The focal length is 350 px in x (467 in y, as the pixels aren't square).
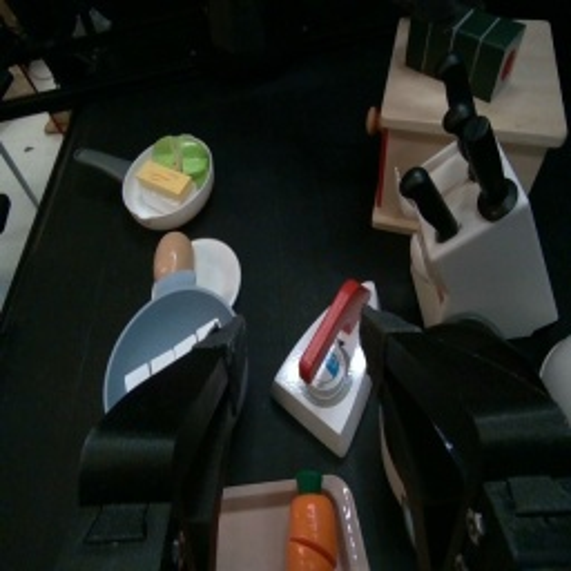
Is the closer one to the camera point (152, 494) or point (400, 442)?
point (152, 494)

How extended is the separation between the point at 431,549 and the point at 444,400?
0.04 metres

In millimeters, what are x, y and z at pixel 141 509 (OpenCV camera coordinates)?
(-29, 34, 70)

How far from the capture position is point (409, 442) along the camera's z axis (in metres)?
0.11

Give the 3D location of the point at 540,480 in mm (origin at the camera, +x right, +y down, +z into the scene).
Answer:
(52, 30, 70)

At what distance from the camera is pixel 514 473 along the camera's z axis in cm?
7.1

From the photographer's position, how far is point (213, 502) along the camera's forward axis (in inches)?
4.02

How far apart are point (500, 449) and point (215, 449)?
3.09 inches

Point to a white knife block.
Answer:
[478, 259]

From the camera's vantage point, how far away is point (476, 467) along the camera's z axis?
7.1 cm

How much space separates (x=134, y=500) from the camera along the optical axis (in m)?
0.07

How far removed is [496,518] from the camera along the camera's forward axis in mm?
66

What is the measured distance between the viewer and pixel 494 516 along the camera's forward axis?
6.7 cm

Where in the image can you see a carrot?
[311,527]

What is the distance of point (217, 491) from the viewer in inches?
4.11

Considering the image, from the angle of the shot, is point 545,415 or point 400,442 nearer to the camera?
point 545,415

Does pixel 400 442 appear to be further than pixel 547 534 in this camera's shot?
Yes
